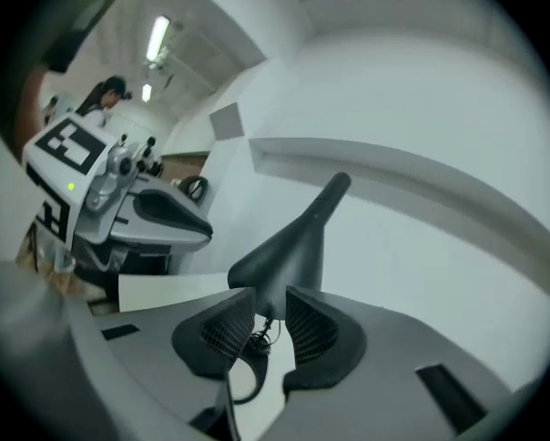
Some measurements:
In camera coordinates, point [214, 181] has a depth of 798 millimeters.
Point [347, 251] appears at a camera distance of 512 millimeters.
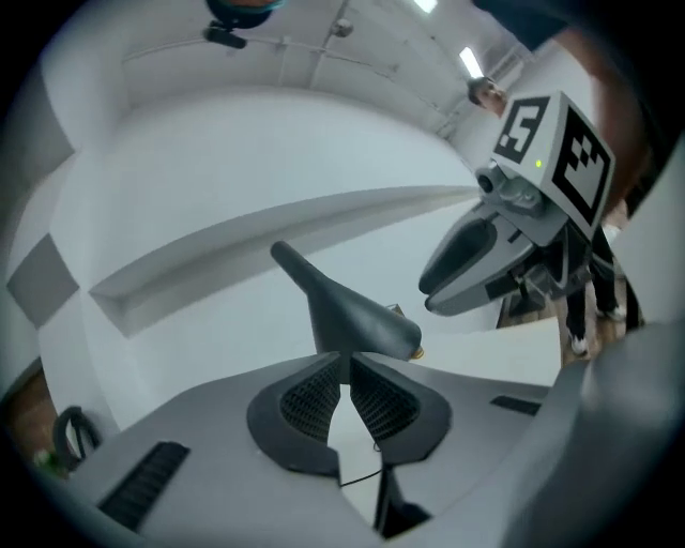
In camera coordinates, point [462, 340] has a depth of 473 millimeters.
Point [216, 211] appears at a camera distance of 423 millimeters.
